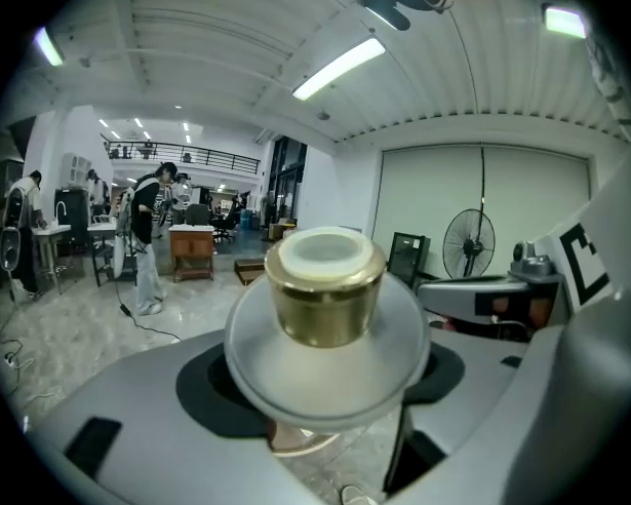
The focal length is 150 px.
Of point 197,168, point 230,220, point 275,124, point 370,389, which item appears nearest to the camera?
point 370,389

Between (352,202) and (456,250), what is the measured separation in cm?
205.4

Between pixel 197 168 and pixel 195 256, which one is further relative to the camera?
pixel 197 168

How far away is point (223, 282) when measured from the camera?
2049mm

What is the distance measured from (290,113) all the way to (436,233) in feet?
10.08

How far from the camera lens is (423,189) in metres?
2.04

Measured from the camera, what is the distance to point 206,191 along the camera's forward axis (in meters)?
2.80

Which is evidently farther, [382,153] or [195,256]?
[382,153]

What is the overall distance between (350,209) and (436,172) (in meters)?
1.67

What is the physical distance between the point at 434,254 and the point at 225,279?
319.6 cm

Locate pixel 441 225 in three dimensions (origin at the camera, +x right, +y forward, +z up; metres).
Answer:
(1.861, 1.880, 0.395)

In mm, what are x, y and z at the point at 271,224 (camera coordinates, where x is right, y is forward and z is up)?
(-1285, 4378, 818)

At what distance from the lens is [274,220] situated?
19.682 ft

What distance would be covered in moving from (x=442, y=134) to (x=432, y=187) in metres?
0.81

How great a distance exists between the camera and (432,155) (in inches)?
71.99

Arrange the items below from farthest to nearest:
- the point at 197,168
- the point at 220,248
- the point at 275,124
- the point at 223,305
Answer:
the point at 197,168, the point at 220,248, the point at 275,124, the point at 223,305

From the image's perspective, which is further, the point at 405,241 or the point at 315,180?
the point at 315,180

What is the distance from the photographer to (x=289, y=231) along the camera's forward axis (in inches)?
131.62

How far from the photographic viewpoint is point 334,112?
195.5 centimetres

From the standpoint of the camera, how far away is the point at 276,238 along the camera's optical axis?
446.1 cm

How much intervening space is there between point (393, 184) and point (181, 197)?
13.572 ft

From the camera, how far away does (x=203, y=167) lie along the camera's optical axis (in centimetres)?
543.0

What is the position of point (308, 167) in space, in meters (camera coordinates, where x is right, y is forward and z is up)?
(-0.210, 3.960, 2.349)
